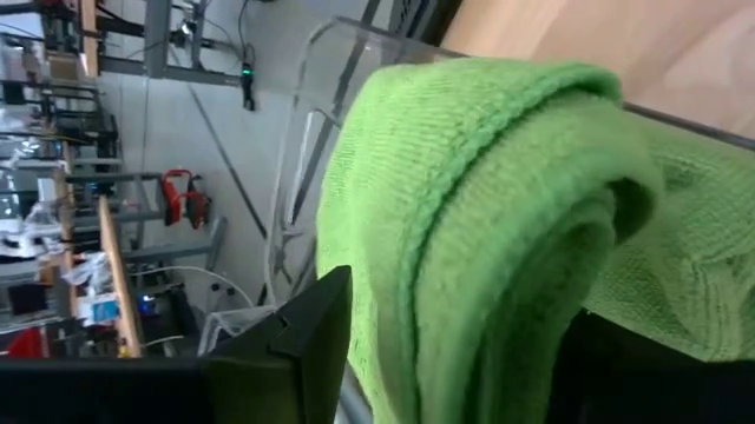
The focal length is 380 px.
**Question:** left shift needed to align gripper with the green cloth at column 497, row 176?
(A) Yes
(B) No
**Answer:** B

